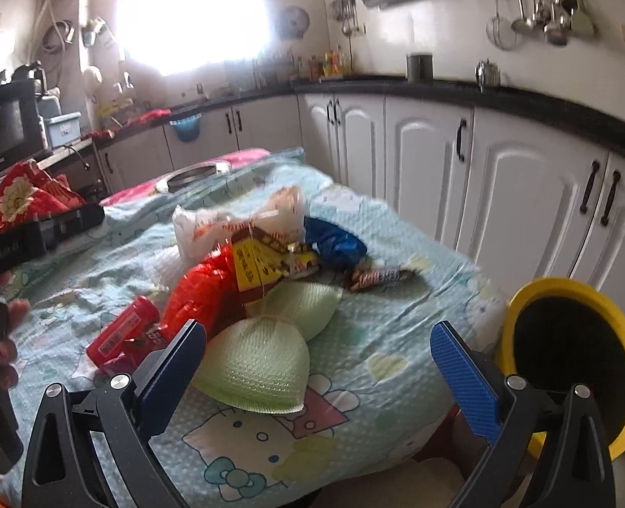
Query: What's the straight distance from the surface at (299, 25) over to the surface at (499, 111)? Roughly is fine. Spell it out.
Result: Seventy-six inches
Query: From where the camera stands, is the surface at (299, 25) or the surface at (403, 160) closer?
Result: The surface at (403, 160)
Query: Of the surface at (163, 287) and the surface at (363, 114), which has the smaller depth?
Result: The surface at (163, 287)
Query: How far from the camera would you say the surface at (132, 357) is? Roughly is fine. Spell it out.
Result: Seven inches
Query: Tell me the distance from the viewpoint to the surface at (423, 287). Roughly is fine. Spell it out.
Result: Ten inches
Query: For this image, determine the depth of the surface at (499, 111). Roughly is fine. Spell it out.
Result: Nineteen inches
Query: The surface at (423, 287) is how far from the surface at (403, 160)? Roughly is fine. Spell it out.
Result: Thirty-one inches
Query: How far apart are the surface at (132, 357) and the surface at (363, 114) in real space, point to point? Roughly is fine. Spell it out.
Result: Forty-five inches
